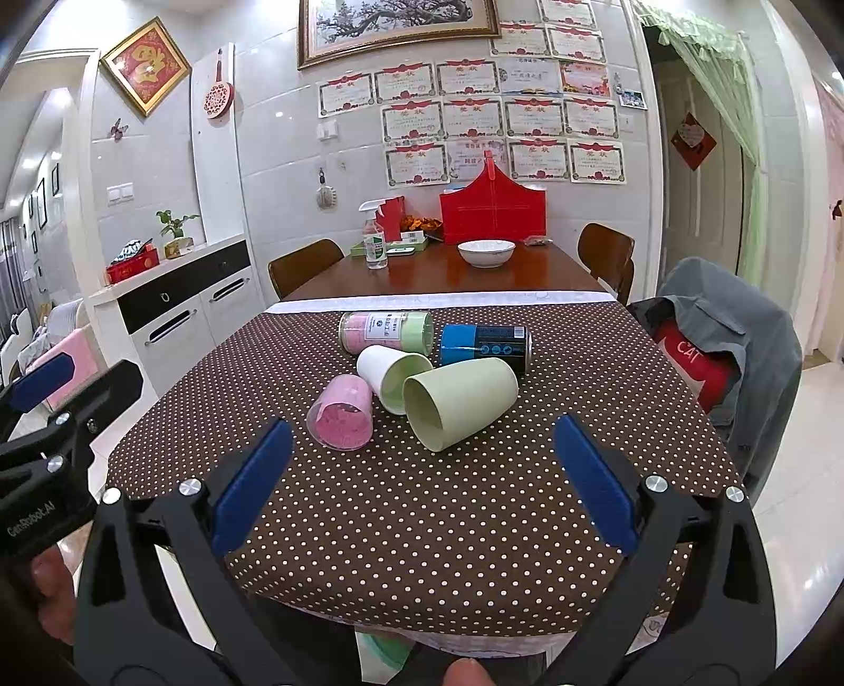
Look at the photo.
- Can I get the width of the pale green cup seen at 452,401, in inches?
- 2.8 in
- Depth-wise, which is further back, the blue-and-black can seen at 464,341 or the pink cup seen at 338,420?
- the blue-and-black can
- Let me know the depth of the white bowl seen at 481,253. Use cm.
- 86.4 cm
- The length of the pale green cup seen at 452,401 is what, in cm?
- 12.0 cm
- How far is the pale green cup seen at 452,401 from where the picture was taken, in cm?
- 28.3 cm
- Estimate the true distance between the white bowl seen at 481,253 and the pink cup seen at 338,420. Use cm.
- 67.0 cm
